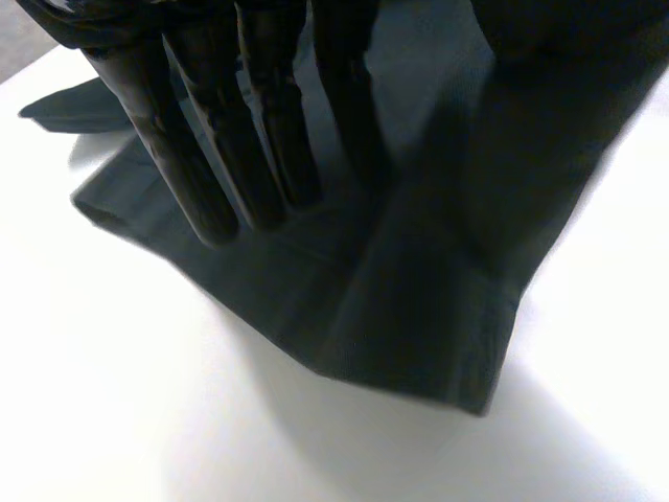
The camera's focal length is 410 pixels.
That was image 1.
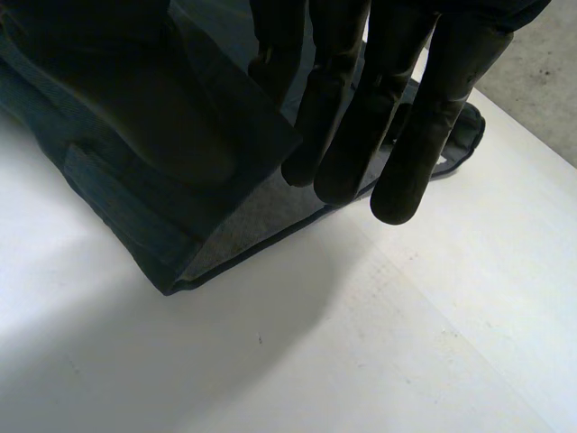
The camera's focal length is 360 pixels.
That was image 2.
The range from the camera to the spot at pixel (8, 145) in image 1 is 15.8 inches.
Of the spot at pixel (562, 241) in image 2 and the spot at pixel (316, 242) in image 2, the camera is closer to the spot at pixel (316, 242) in image 2.
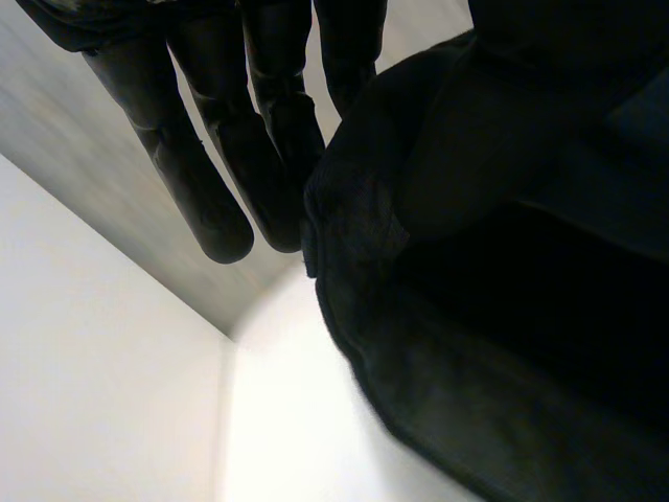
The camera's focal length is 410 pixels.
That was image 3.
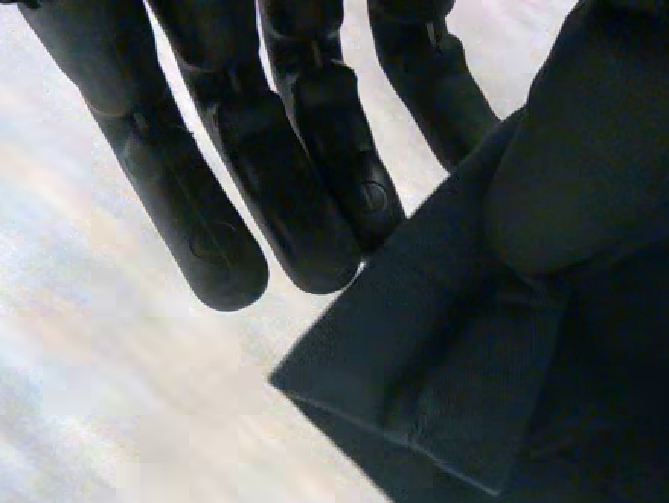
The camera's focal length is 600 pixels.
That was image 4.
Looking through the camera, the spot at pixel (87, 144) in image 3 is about 20.8 inches away.
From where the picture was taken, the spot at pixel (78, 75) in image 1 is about 18.7 inches away.
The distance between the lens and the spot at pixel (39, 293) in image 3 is 15.9 inches.
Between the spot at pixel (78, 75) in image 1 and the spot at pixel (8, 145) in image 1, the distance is 5.0 inches.
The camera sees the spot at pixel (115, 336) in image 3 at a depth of 17.3 inches.
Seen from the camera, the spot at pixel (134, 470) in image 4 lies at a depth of 20.8 inches.
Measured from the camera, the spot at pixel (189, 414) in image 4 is 21.0 inches away.
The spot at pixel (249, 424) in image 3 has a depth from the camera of 16.3 inches.
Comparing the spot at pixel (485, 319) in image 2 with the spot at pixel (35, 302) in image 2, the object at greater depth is the spot at pixel (485, 319) in image 2.
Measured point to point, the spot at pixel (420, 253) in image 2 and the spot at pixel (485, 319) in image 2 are 2.1 inches apart.
